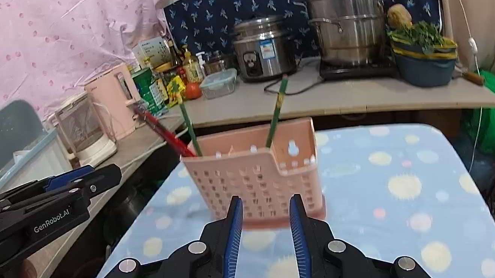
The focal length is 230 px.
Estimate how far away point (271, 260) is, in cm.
29.9
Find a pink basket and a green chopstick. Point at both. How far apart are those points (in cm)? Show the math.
Pink basket: pixel (236, 163), depth ≈ 29.4 cm
Green chopstick: pixel (271, 135), depth ≈ 31.9 cm
Difference across the image ≈ 5.9 cm
Depth difference = 31.9 - 29.4 = 2.5 cm
Straight-line distance = √(difference across the image² + depth difference²) = √(5.9² + 2.5²) = 6.4 cm
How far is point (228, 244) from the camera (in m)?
0.083
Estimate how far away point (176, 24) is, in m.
1.151
